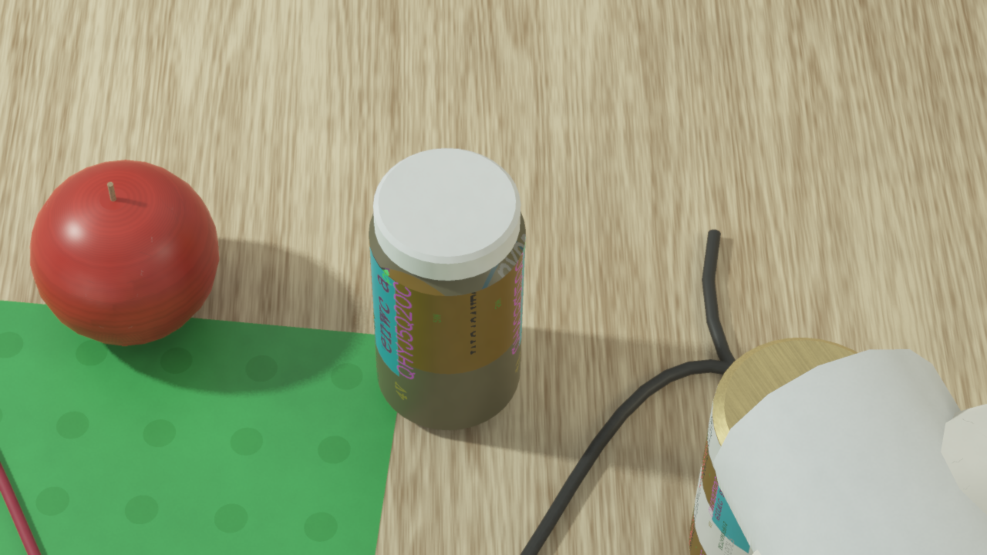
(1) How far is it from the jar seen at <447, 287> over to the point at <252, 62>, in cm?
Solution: 26.3 cm.
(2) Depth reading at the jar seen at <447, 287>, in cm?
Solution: 81.8 cm.
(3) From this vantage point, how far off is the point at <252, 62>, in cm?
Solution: 103.3 cm.
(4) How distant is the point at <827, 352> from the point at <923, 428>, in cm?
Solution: 26.5 cm.
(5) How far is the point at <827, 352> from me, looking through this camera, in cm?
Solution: 80.0 cm.
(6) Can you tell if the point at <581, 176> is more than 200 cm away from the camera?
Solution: No.
